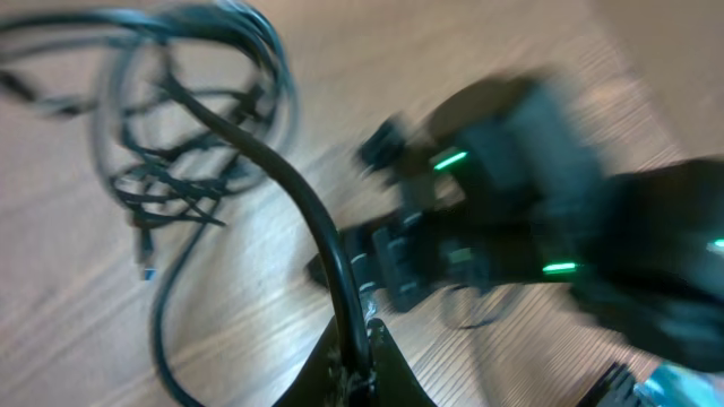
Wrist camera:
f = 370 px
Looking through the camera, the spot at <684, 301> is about 14.3 centimetres away.
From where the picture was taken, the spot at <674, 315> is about 14.6 centimetres away.
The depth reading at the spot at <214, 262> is 41.1 centimetres.
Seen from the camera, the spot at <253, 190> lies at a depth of 44.0 centimetres.
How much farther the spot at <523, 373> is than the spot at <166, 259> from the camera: 10.9 centimetres.
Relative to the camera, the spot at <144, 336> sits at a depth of 37.5 centimetres.
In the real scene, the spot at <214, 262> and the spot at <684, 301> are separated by 39.8 centimetres, point to point.
